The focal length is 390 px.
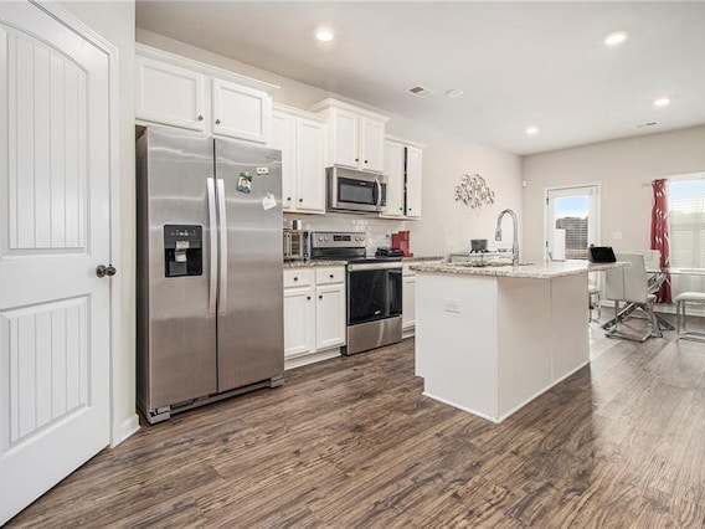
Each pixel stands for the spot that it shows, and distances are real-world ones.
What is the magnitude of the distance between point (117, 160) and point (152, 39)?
162 cm

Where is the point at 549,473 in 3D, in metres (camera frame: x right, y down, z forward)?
(0.93, 0.99, 1.85)

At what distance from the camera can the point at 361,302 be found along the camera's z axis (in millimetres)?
3842

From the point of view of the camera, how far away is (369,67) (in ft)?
12.1

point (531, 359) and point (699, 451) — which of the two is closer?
point (699, 451)

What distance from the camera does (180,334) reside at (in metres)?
2.46

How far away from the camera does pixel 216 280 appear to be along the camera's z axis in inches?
101

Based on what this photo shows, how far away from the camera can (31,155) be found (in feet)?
5.44

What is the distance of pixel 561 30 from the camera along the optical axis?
3.02 meters

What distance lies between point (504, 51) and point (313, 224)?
2335 millimetres

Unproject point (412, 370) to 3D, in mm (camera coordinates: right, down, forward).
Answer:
(511, 902, 3334)

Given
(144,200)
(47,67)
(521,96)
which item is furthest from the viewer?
(521,96)

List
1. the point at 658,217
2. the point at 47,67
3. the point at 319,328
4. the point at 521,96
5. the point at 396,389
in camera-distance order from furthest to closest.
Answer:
the point at 658,217 → the point at 521,96 → the point at 319,328 → the point at 396,389 → the point at 47,67

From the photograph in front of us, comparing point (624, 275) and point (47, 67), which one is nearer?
point (47, 67)

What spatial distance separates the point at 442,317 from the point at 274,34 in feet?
8.32

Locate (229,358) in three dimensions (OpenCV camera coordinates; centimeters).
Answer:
(-84, 64, 268)

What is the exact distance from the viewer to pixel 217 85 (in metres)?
2.80

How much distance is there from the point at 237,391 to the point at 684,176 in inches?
265

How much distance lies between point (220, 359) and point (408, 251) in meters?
3.00

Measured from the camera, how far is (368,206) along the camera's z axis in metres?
4.23

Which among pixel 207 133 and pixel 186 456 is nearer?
pixel 186 456

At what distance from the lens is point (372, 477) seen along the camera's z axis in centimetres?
183

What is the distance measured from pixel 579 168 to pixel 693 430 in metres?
5.53
